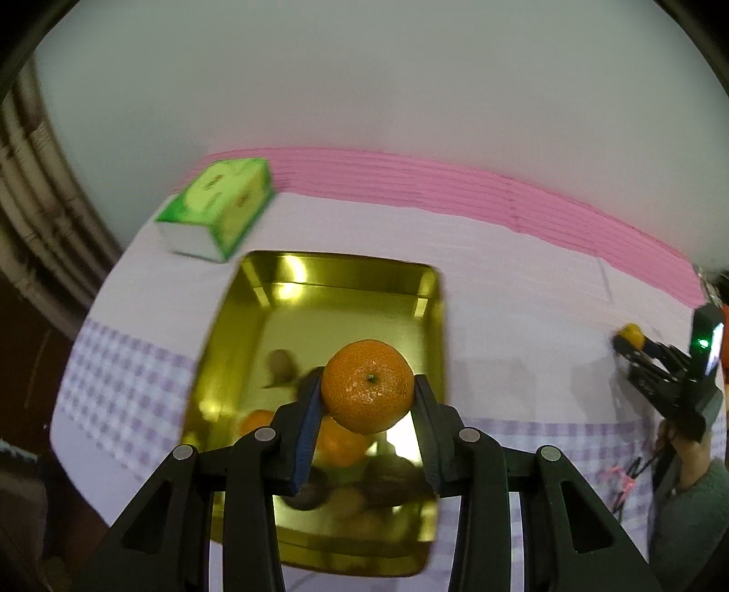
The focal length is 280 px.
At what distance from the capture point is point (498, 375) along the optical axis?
8.87 inches

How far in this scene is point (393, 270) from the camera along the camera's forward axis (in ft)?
0.77

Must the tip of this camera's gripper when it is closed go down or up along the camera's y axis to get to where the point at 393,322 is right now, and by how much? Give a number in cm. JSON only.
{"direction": "up", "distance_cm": 2.3}

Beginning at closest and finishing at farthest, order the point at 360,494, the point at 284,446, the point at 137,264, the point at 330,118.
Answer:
the point at 284,446
the point at 360,494
the point at 137,264
the point at 330,118

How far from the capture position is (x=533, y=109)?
0.28 metres

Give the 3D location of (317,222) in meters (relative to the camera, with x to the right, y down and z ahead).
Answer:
(-0.057, -0.103, 0.320)

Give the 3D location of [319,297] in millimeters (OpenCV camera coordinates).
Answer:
(-43, -11, 262)

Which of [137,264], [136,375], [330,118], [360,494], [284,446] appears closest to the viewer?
[284,446]

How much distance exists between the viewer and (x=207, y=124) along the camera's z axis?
385 millimetres

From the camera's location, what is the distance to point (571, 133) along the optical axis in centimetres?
28.9

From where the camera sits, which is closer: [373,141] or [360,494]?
[360,494]

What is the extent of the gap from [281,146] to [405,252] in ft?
1.07

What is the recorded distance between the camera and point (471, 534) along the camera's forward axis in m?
0.04

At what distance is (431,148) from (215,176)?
1.063 ft

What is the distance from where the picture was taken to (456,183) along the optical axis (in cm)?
37.1

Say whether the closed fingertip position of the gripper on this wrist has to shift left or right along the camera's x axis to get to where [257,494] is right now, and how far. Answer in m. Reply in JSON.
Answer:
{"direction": "left", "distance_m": 0.025}

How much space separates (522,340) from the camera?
0.24 m

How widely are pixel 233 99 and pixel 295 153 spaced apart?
0.16 metres

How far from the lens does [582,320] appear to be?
254 mm

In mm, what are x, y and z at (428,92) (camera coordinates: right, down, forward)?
(92, -315, 312)

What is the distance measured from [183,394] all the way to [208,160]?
1.483ft

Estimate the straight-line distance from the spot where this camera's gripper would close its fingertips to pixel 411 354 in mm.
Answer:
113

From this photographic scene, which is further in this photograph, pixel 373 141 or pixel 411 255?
pixel 373 141

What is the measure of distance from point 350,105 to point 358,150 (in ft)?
0.27

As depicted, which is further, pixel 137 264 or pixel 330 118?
pixel 330 118

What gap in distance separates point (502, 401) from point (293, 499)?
0.602ft

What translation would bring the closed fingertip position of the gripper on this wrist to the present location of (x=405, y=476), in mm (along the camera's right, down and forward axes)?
(27, 77, 31)
